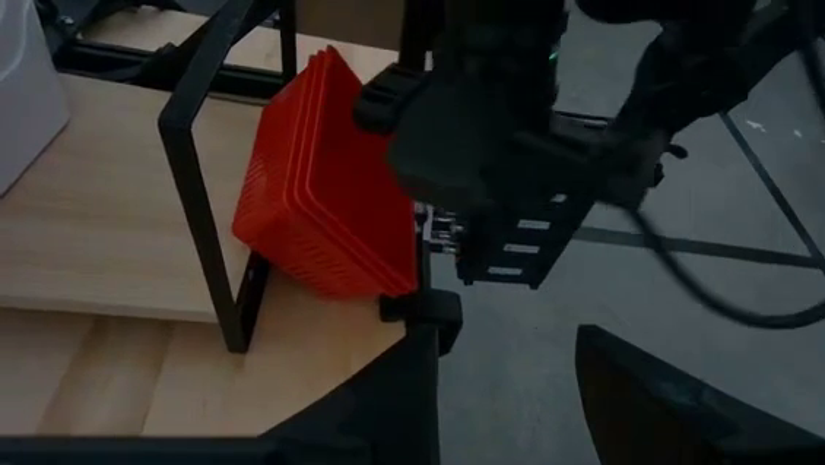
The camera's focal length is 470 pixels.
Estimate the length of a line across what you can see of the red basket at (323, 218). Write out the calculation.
Physical size ≈ 16.2 cm
Opposite edges: (314, 55), (327, 296)
Size in pixels = √((327 - 314)² + (296 - 55)²) = 241 px
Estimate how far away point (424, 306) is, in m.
0.352
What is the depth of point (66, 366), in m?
0.275
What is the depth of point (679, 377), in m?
0.078
